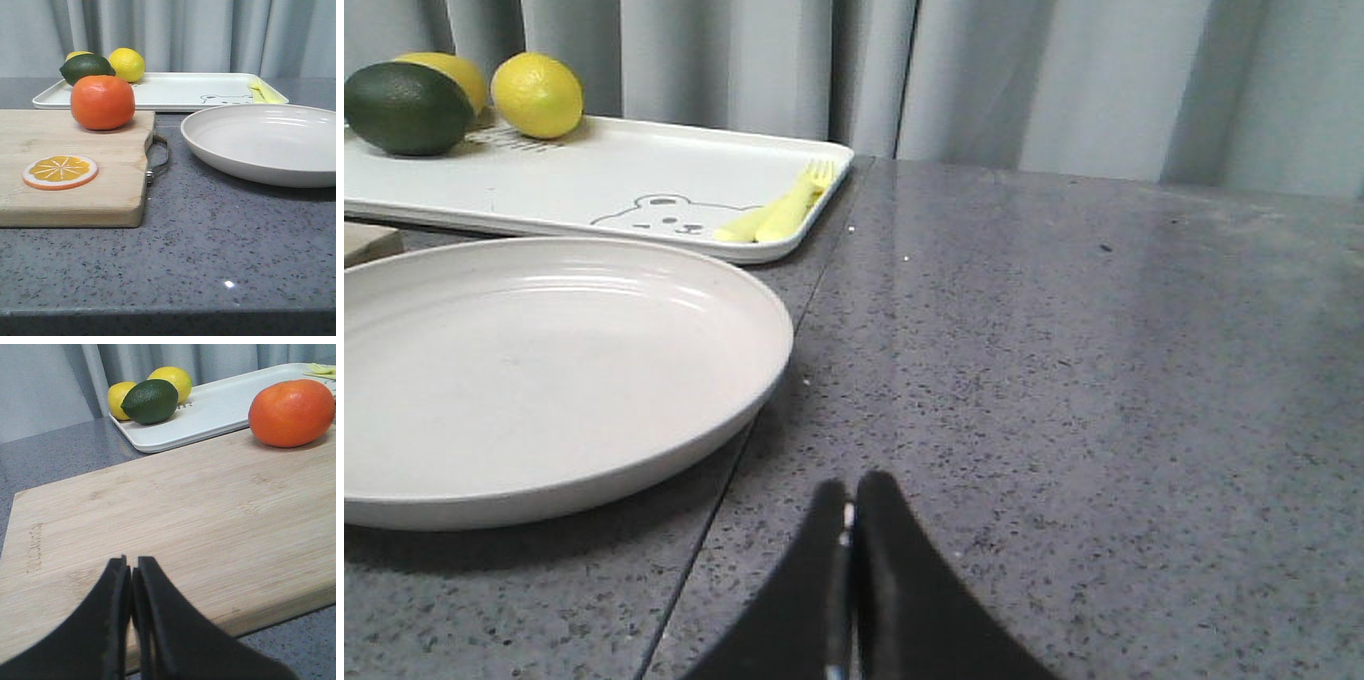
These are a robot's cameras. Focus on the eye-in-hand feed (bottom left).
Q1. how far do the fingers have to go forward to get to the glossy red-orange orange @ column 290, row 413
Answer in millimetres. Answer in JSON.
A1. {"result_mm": 205}

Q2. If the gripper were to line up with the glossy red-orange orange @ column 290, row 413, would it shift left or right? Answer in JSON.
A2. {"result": "right"}

